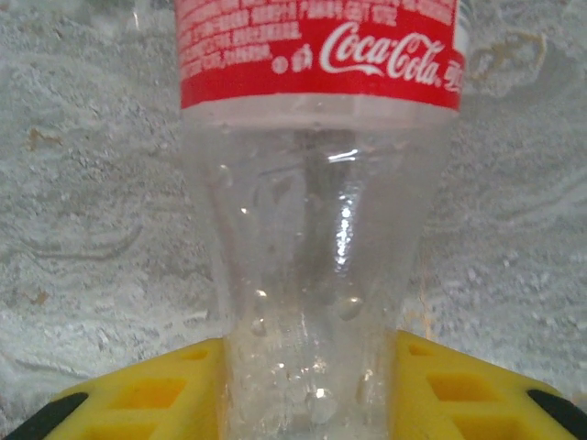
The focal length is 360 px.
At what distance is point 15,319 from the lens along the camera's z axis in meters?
0.146

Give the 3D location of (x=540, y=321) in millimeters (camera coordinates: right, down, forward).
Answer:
(79, 33, 116)

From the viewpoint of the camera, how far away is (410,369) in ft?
0.230

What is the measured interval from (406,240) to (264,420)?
0.218 ft

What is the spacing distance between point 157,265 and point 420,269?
0.308 feet

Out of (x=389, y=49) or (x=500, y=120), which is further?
(x=500, y=120)

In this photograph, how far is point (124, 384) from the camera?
0.067 m

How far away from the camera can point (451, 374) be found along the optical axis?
0.229 ft

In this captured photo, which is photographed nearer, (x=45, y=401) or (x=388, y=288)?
(x=388, y=288)

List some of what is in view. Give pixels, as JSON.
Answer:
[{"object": "red-label Coca-Cola bottle", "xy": [316, 183]}]

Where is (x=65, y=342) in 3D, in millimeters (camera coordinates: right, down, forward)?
(-94, 49, 144)

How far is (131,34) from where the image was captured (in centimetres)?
12.1

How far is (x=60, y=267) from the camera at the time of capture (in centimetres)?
13.9

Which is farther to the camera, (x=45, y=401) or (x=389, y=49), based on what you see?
(x=45, y=401)

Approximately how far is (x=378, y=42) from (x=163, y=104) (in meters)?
0.088

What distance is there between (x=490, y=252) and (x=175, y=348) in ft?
0.386

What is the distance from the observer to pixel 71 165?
0.132m

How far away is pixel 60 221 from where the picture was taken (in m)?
0.136
